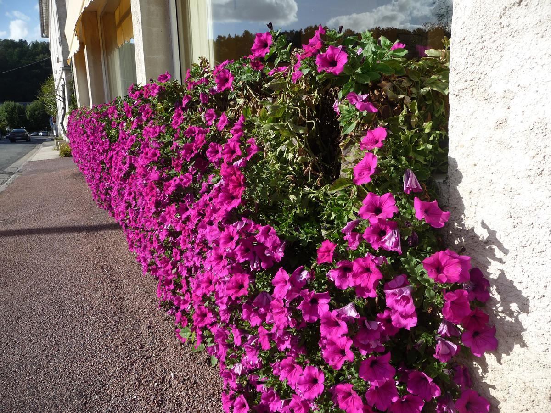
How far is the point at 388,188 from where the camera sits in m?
1.57

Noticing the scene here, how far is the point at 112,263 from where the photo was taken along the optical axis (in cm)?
445

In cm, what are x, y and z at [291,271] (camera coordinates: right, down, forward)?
(7, 28, 185)

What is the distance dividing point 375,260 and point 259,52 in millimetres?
1295

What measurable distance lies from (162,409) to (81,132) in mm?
7518

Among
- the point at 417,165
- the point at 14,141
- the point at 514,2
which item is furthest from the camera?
the point at 14,141

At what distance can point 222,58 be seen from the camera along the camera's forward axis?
456 cm

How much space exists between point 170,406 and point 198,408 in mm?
163

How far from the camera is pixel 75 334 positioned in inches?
122

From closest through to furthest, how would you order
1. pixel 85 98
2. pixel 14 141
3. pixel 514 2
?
pixel 514 2 < pixel 85 98 < pixel 14 141

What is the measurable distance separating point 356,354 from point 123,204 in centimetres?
345

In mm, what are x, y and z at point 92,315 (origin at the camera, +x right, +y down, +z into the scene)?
(-1455, 869, 3359)

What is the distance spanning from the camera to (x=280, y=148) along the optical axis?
76.2 inches

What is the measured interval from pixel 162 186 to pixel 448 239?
2054 mm

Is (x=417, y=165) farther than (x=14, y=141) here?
No

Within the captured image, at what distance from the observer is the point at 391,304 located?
138 cm

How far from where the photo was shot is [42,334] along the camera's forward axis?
3.14m

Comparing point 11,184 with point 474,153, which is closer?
point 474,153

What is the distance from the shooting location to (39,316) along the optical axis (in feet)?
11.2

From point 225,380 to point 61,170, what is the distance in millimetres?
11922

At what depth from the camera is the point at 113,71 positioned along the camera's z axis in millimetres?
10828

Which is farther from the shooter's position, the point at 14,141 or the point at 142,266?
the point at 14,141

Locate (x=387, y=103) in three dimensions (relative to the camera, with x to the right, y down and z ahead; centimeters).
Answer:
(46, -43, 175)
